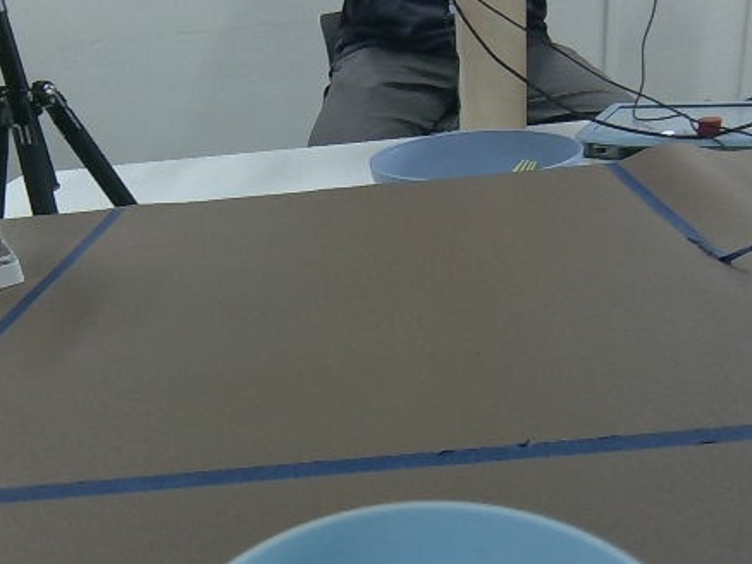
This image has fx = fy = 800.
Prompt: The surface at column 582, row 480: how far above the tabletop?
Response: about 0.0 in

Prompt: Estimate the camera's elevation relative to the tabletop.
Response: about 6.6 in

